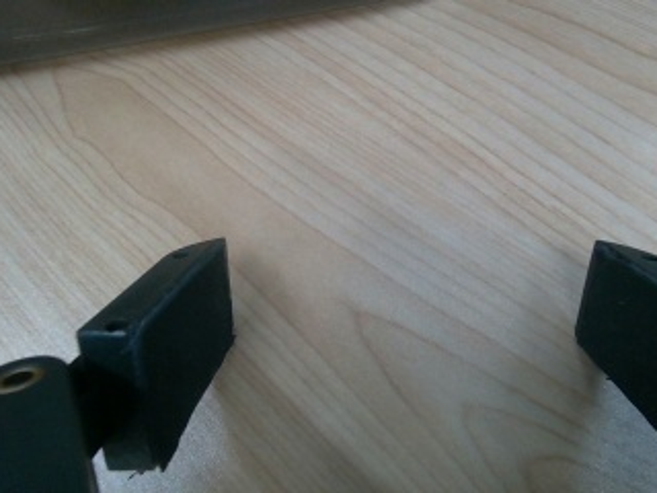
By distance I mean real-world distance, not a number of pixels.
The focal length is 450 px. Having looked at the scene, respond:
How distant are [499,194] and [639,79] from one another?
0.066 m

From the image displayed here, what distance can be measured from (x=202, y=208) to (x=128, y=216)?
19 mm

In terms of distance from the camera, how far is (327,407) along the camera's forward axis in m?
0.094

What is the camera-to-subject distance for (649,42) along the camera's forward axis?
13.9 centimetres

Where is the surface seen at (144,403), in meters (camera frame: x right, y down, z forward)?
(-0.026, 0.022, 0.064)

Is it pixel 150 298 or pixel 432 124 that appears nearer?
pixel 150 298

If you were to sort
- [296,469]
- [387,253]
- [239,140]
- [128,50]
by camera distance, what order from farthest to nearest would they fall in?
[128,50]
[239,140]
[387,253]
[296,469]

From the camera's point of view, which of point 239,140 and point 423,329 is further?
point 239,140

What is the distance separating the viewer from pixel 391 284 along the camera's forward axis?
0.348ft

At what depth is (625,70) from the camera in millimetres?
134

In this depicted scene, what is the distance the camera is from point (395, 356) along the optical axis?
0.098 metres

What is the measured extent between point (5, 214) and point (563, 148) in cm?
15.3

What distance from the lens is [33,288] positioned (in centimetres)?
11.3

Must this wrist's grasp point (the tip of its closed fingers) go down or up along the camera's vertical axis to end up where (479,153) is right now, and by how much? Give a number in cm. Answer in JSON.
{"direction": "up", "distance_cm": 3.3}

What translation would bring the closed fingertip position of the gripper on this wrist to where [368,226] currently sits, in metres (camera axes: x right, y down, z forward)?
(-0.007, -0.011, 0.003)

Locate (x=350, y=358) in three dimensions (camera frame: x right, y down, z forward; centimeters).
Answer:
(0.5, 2.5, 9.9)

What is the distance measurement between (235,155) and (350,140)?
33 millimetres

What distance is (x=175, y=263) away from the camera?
0.266 feet

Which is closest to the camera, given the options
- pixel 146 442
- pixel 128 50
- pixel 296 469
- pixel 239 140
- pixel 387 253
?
pixel 146 442

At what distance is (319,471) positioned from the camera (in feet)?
0.291

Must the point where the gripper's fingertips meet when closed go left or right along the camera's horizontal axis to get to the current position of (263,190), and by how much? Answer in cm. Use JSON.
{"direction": "left", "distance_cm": 3.4}

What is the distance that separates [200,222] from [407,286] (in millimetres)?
56

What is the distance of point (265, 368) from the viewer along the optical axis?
9.9 cm

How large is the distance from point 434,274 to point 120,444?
72 mm

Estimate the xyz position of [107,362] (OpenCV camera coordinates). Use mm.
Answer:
(-30, 16, 63)

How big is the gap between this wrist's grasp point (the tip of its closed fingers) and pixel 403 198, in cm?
2.0

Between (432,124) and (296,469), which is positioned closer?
(296,469)
